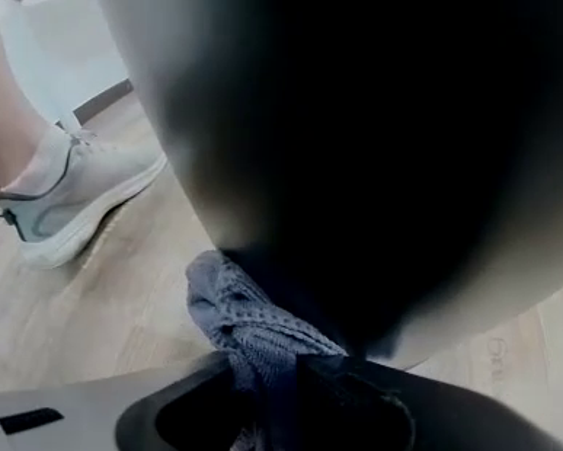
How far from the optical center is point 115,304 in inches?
7.54

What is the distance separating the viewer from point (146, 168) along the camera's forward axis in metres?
0.324

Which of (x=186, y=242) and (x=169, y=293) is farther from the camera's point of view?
(x=186, y=242)

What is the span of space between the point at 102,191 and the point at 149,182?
86 mm

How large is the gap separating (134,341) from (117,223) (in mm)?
190

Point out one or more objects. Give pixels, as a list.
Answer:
- bunched blue-grey knitted cloth [243,317]

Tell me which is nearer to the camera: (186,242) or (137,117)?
(186,242)

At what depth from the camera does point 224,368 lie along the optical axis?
0.251 ft

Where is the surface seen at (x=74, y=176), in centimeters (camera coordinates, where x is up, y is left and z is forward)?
(6.3, 24.5, 19.9)

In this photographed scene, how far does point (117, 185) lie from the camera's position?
277 mm

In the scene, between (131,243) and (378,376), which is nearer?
(378,376)

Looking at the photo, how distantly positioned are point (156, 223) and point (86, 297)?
0.129 meters

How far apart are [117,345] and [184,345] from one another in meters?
0.075

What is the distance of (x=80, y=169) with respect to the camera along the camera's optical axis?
0.206m

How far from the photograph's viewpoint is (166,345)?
165mm

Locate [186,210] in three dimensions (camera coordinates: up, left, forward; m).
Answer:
(0.022, 0.127, 0.281)

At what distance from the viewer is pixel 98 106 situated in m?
0.858

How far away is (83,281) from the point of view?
0.212 metres
